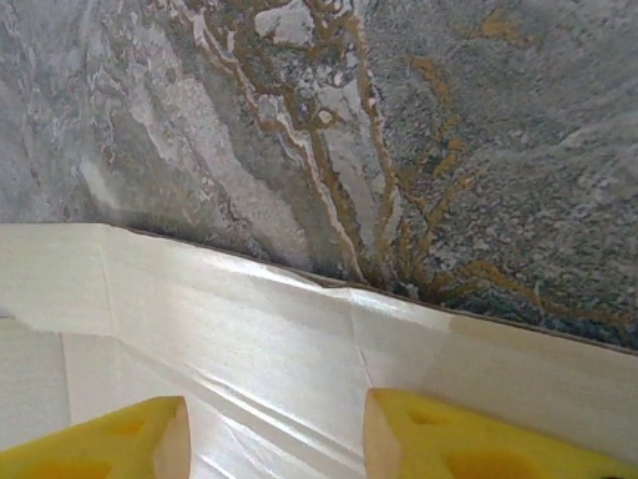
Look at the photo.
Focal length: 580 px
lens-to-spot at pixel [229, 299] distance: 12.8 centimeters
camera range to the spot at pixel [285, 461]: 12.7 centimeters
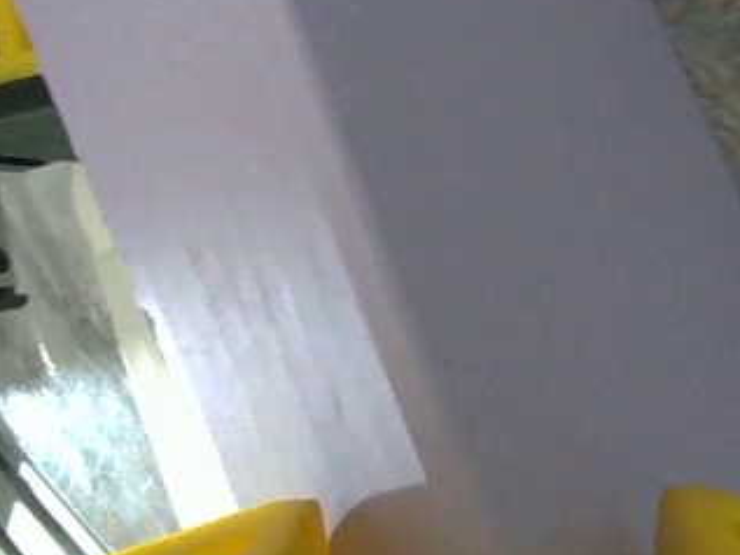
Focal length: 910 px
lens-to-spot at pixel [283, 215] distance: 9.6 centimeters
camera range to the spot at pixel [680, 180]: 16.8 centimeters
